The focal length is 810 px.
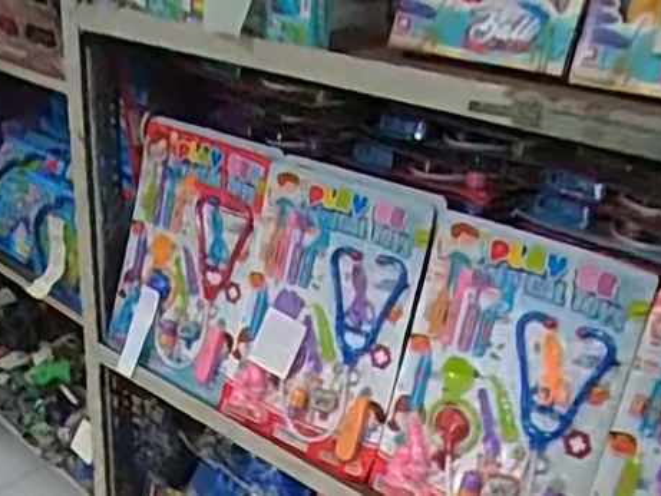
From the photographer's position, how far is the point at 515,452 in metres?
1.034

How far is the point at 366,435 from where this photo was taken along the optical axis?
1.164 meters

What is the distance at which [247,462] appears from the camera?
5.299 ft

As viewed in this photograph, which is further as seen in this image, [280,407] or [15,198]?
[15,198]

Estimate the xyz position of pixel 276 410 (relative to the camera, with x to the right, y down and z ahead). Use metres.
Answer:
(-0.084, 0.251, 1.257)

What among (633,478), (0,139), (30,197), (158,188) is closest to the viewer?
(633,478)

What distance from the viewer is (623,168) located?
91.4cm

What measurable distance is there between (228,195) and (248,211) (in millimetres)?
67

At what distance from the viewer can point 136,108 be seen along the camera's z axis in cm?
154.6

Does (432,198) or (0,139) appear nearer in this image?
(432,198)

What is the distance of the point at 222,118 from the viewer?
1.730m

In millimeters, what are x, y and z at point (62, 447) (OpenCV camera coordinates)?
(-628, 468, 1889)

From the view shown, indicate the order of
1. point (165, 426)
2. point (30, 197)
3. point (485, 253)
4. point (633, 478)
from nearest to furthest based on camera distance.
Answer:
point (633, 478) < point (485, 253) < point (165, 426) < point (30, 197)

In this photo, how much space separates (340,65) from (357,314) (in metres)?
0.374

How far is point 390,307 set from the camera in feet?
3.841

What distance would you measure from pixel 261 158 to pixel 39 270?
68.1 centimetres

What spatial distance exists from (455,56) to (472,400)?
45.9 centimetres

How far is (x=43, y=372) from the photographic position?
6.609 feet

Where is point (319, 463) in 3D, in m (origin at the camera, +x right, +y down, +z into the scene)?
(-0.017, 0.317, 1.195)

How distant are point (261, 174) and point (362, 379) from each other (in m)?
0.388

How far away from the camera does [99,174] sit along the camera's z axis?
5.129ft

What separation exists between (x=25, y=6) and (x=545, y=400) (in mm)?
1271

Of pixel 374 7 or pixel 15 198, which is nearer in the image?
pixel 374 7
